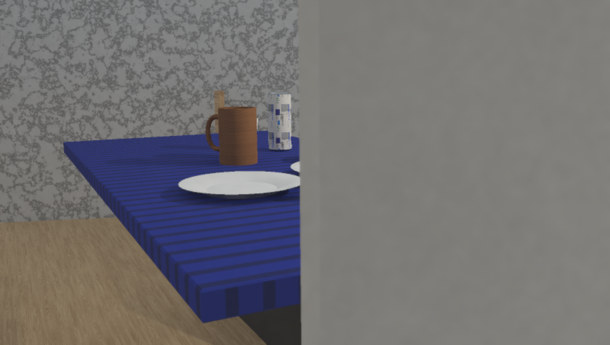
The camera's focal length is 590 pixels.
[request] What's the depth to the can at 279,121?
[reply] 133.2 cm
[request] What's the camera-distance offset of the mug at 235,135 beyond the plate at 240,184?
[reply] 20.3 cm
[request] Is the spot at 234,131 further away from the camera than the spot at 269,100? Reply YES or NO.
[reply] NO
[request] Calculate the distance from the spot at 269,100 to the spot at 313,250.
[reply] 108.0 cm
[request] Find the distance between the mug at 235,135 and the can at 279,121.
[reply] 21.1 cm
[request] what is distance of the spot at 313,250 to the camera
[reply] 27.7 cm
